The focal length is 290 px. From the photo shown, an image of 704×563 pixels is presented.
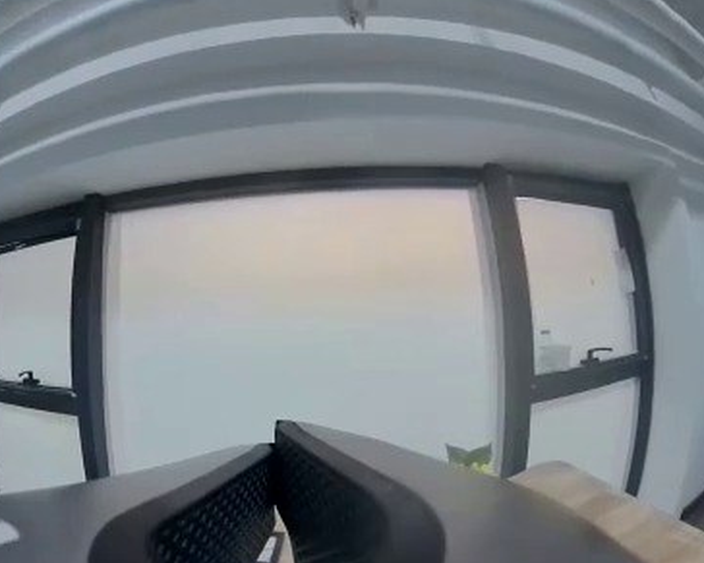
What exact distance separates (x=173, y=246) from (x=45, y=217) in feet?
2.24

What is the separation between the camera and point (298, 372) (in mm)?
991

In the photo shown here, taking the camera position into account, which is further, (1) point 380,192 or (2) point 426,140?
(1) point 380,192

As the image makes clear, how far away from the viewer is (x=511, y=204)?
1.14 meters

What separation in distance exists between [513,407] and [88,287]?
168.8 cm

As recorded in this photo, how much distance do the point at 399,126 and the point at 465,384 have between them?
36.07 inches

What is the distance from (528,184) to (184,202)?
1403 mm

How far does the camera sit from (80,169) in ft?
2.30

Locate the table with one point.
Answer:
(631, 536)

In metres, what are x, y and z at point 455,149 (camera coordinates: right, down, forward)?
(0.381, -0.466, 1.022)

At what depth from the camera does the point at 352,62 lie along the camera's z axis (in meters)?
0.83

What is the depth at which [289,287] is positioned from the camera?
1033 mm

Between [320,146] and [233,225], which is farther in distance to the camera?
[233,225]

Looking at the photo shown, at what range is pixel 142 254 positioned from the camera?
0.97m

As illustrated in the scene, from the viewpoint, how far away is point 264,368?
975 millimetres

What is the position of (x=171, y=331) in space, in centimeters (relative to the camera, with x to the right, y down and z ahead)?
(-67.1, 18.7, 94.4)

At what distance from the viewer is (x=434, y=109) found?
2.792 ft
